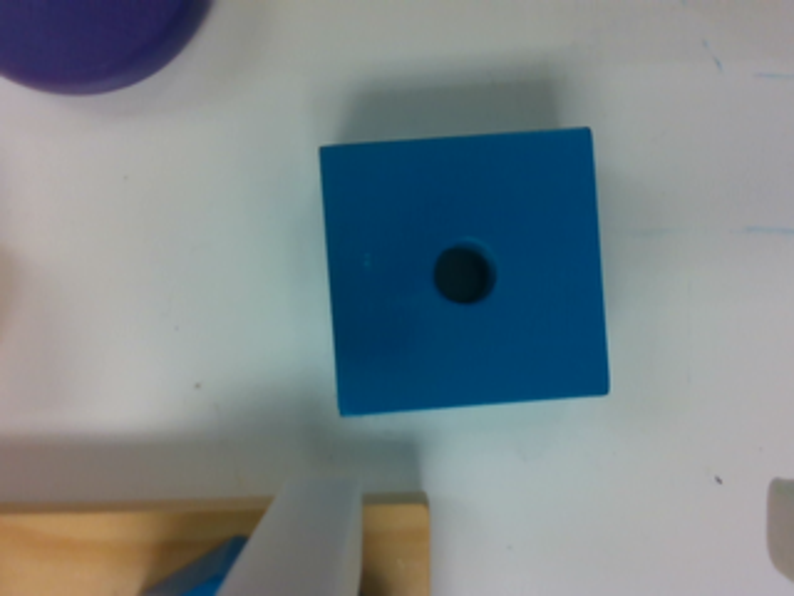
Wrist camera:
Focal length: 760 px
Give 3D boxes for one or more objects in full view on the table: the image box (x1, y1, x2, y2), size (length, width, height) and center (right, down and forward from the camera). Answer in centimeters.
1. blue square block: [320, 129, 608, 415], [6.9, 6.8, 3.0], [1.7, -0.7, 20.7] cm

